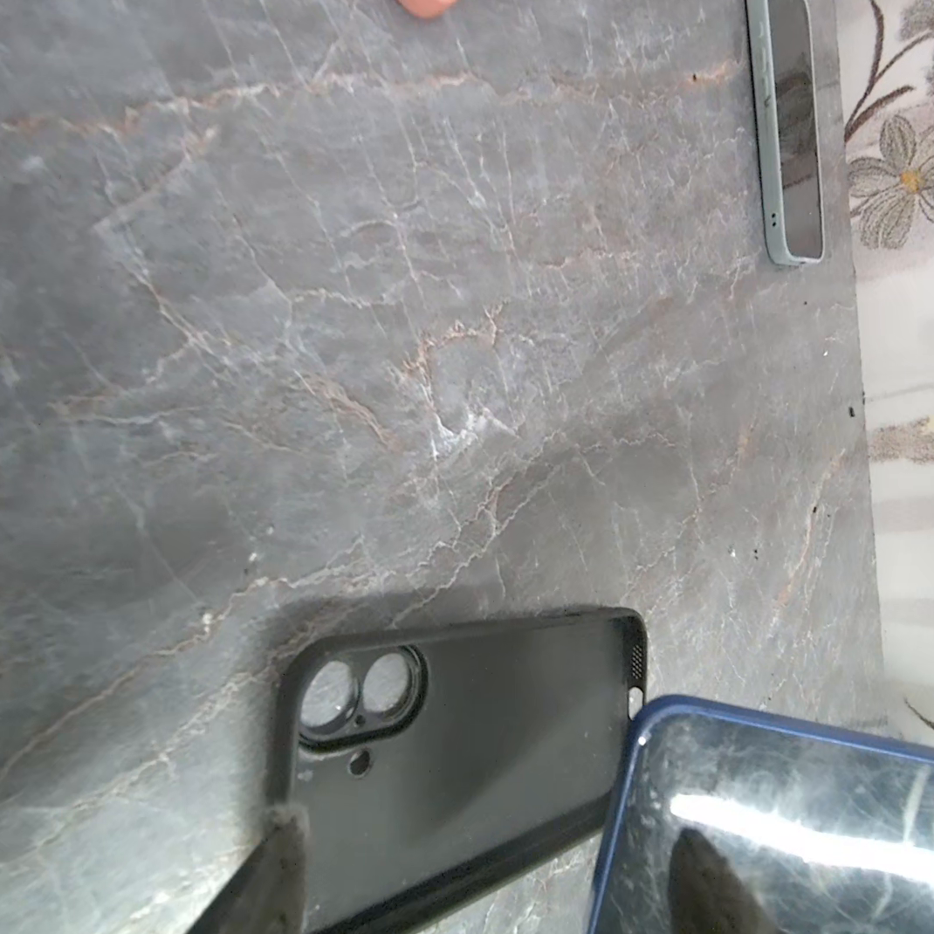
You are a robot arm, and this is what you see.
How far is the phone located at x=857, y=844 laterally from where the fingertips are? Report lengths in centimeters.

right by 8.7 cm

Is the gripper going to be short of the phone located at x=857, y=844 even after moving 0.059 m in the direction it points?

no

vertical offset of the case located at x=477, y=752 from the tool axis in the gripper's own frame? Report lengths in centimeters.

down by 5.4 cm

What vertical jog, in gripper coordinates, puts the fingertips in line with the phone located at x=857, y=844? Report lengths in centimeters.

down by 3.8 cm

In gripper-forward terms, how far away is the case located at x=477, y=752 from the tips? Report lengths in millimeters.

70 mm

